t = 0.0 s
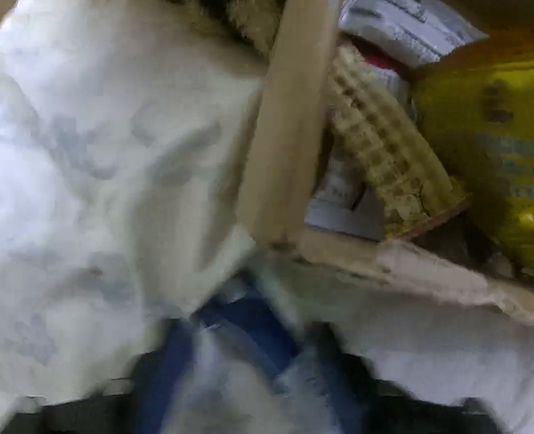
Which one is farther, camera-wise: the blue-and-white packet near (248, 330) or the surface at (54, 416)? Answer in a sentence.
In terms of distance to the camera, between the blue-and-white packet near (248, 330) and the surface at (54, 416) the larger belongs to the blue-and-white packet near (248, 330).

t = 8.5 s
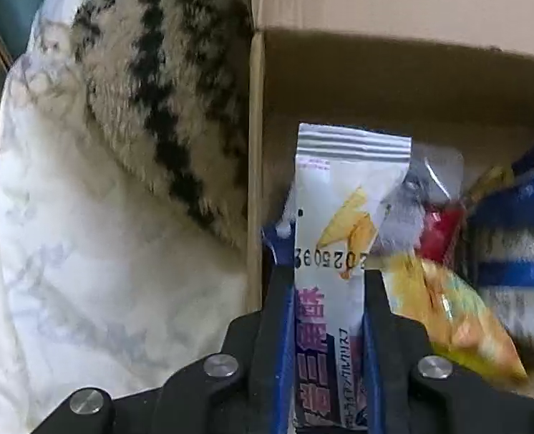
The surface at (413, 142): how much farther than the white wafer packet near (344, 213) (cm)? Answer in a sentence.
The surface at (413, 142) is farther from the camera than the white wafer packet near (344, 213) by 18.1 centimeters.

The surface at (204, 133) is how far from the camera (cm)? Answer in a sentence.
In camera coordinates, the surface at (204, 133) has a depth of 26.2 centimeters.

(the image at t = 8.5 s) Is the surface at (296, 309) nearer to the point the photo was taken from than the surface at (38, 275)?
yes

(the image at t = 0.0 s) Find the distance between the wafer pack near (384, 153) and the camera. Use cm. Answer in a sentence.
The camera is separated from the wafer pack near (384, 153) by 10.3 centimeters.

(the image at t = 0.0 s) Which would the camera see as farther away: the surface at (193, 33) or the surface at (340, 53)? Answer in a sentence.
Depth comparison of the surface at (193, 33) and the surface at (340, 53): the farther is the surface at (193, 33).

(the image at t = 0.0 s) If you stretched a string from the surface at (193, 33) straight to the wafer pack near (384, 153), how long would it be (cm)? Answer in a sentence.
The direct distance between the surface at (193, 33) and the wafer pack near (384, 153) works out to 12.1 centimeters.

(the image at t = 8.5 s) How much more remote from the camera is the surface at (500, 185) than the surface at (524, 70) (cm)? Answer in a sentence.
The additional distance from the camera to the surface at (500, 185), beyond the surface at (524, 70), is 4.0 centimeters.

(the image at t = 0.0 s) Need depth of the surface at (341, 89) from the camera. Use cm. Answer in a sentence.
From where the picture was taken, the surface at (341, 89) is about 11.1 centimeters away.

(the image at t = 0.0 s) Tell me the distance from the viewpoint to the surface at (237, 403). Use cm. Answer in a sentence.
The surface at (237, 403) is at a depth of 10.3 centimeters.

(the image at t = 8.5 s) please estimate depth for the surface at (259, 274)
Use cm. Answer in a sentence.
The picture puts the surface at (259, 274) at a depth of 18.8 centimeters.

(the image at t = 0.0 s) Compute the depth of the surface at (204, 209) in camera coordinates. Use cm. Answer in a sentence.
The surface at (204, 209) is at a depth of 11.9 centimeters.

